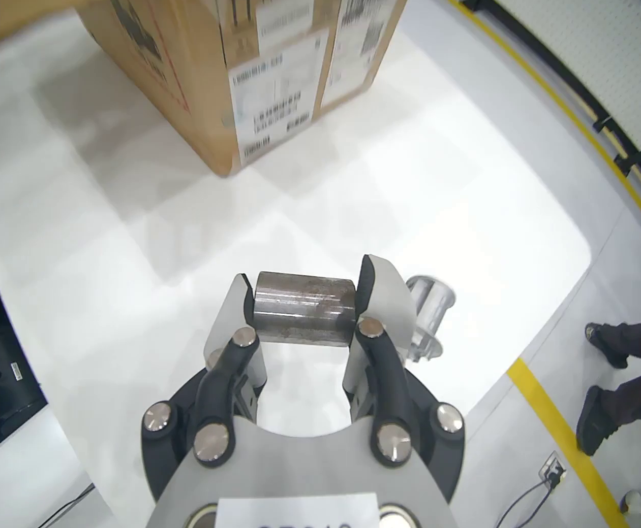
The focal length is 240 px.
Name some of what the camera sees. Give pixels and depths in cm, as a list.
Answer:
- short dark steel cylinder (301, 308): 11.5 cm

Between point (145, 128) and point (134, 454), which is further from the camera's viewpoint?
point (145, 128)

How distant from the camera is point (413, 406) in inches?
2.92

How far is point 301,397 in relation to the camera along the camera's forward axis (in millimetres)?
210

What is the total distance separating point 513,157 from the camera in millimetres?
334

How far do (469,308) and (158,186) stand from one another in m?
0.34

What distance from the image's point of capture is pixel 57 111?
0.23 meters

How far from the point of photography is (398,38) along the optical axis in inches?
14.29

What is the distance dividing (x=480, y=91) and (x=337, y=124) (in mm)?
1553

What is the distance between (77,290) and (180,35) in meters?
0.21

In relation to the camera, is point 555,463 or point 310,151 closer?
point 310,151

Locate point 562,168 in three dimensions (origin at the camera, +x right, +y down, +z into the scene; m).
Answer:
(1.321, -0.516, 1.278)

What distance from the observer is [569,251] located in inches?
12.18

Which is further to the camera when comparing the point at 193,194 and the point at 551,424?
the point at 551,424

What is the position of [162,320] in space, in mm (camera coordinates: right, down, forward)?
(-134, 50, 205)

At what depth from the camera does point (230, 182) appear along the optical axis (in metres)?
0.25

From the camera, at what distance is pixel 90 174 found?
22.4cm

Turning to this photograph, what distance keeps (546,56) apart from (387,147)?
2134mm
